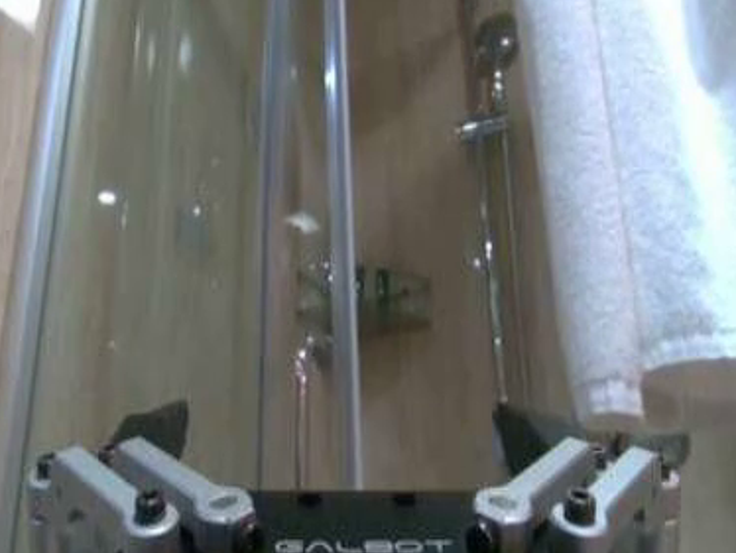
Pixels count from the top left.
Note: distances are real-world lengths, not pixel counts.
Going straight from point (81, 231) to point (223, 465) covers 0.346m.
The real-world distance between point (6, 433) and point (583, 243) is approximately 0.649m.
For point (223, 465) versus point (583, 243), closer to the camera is point (583, 243).
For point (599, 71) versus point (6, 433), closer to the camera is point (599, 71).
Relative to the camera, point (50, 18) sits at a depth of 0.883m.
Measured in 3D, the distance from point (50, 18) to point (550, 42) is 0.720m.
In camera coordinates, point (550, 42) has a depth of 0.528m.
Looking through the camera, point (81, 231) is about 0.790m away.
